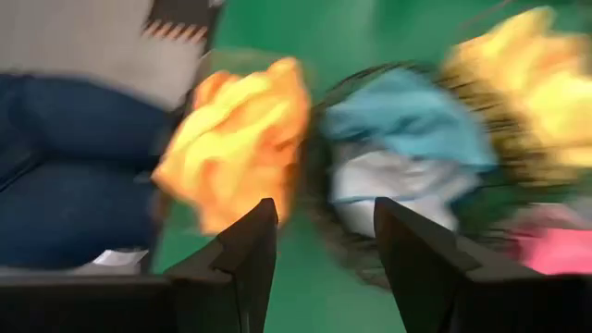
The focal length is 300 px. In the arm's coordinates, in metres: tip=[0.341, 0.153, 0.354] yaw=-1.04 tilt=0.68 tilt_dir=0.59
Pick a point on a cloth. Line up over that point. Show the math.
Cloth: pixel (227, 166)
Going straight down, the gripper lands at: (312, 253)
Offset right in the picture: about -0.095 m
Offset up in the picture: about 0.085 m
Picture right, in the arm's axes = (cos(yaw), sin(yaw)) = (cos(-1.04), sin(-1.04)) = (0.506, -0.862)
Picture up, in the arm's axes = (-sin(yaw), cos(yaw)) = (0.862, 0.506)
Move = offset right * picture right + offset up * picture up = -0.095 * (0.506, -0.862) + 0.085 * (0.862, 0.506) = (0.025, 0.125) m
Goal = tip + move = (0.341, 0.153) + (0.025, 0.125) = (0.366, 0.278) m
Length of the move = sqrt(0.025^2 + 0.125^2) = 0.127 m
Lined up to begin with (within 0.02 m)? 0.127 >= 0.02, so no
